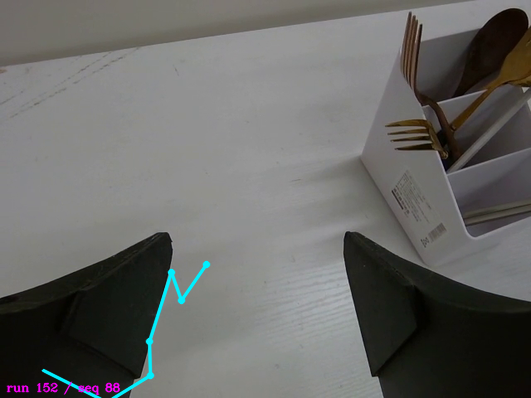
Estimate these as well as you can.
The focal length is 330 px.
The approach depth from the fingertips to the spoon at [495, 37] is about 181 millimeters.
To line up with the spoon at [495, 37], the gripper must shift right.
